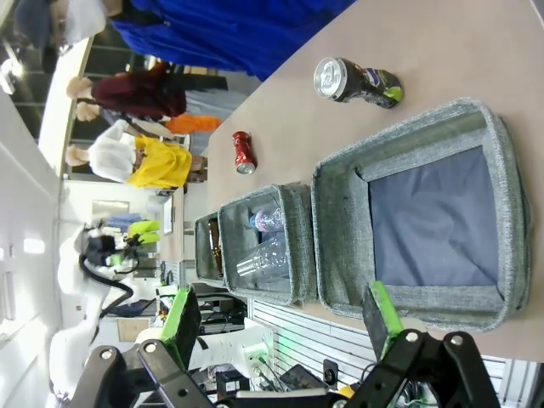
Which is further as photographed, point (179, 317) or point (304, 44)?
point (304, 44)

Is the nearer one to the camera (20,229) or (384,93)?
(384,93)

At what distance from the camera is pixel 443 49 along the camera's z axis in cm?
33.5

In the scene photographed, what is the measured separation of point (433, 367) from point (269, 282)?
641 mm

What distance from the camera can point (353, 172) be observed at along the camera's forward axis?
47.0 cm

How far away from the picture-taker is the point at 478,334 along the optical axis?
0.959ft

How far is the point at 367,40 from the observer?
0.463m

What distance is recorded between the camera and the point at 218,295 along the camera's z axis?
2625mm

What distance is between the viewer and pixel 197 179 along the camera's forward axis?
274.2 centimetres

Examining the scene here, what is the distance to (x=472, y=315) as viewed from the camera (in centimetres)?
27.0

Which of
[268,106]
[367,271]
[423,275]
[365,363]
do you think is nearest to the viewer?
[423,275]

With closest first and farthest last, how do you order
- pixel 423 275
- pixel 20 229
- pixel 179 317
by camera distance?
pixel 179 317, pixel 423 275, pixel 20 229

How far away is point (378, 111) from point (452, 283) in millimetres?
282

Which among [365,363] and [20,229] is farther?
[20,229]

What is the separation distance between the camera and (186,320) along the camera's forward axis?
0.124 meters

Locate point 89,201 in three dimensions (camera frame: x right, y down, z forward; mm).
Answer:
(-3459, -167, 5112)

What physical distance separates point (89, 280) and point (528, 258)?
0.926 meters

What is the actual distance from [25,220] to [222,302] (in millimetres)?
2829

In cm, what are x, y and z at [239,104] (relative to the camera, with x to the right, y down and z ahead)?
(-28.1, -89.8, 247.9)

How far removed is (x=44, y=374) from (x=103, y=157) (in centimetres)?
313.3

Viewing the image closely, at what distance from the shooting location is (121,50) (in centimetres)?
427.8

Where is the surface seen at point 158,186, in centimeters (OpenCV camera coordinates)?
(-98.1, -20.7, 251.9)

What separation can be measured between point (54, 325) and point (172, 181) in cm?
349.1
